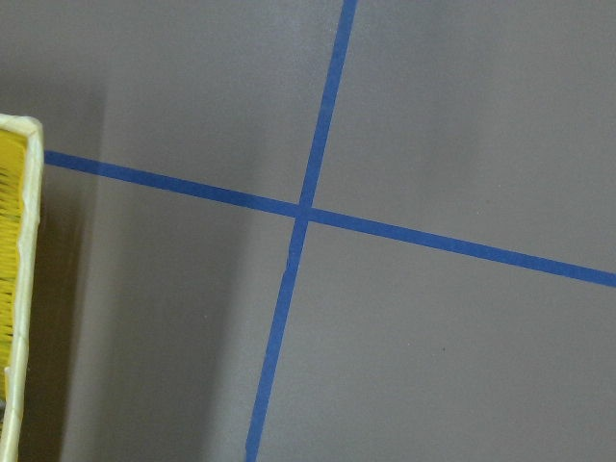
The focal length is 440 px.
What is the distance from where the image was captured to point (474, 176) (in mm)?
335

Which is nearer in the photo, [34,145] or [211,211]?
[34,145]

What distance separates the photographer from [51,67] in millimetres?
323

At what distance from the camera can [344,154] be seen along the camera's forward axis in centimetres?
33.1

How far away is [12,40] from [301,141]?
22.3 cm

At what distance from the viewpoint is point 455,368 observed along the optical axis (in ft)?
1.11

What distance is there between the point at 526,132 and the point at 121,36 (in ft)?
1.01

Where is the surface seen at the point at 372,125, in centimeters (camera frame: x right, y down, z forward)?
(4.7, -7.7, 33.1)

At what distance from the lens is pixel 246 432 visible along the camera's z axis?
0.34 m

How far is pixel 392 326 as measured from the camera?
1.105 feet

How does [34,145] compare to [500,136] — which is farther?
[500,136]

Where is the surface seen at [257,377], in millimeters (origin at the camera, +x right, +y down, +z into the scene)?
(-38, 112, 334)

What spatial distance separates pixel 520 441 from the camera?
342 millimetres

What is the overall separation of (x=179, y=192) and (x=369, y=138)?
0.15 metres

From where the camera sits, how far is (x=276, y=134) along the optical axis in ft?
1.08

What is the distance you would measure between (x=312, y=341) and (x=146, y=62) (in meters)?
0.24

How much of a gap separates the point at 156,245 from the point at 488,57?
0.934 feet

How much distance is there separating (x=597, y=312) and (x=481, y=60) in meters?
0.21

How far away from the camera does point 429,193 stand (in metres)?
0.33

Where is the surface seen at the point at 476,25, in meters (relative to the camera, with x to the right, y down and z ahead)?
(0.126, -0.152, 0.331)
